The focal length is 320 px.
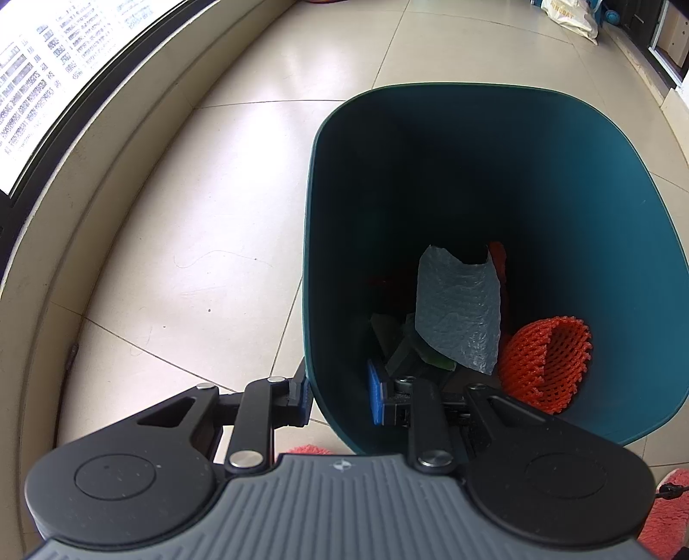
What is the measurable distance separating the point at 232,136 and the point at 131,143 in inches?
10.73

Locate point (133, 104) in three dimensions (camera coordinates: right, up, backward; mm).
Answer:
(-516, 446, -584)

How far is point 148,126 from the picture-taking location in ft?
2.14

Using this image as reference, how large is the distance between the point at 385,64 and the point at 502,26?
1.614 ft

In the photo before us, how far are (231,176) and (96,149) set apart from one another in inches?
14.14

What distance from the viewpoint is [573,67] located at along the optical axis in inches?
23.22

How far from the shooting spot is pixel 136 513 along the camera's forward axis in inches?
1.59

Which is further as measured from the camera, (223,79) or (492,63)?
(223,79)

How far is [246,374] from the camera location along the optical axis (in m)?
0.48

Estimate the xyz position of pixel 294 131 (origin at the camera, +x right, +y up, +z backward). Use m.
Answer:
(-0.105, 0.326, -0.627)

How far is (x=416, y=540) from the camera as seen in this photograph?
0.04 metres

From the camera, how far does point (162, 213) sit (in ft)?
2.08

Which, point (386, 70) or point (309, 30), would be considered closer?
point (386, 70)

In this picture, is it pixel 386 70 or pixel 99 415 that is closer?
pixel 99 415

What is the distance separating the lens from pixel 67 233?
1.751 feet

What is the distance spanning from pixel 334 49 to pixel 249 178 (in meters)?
0.48

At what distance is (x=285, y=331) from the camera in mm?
490
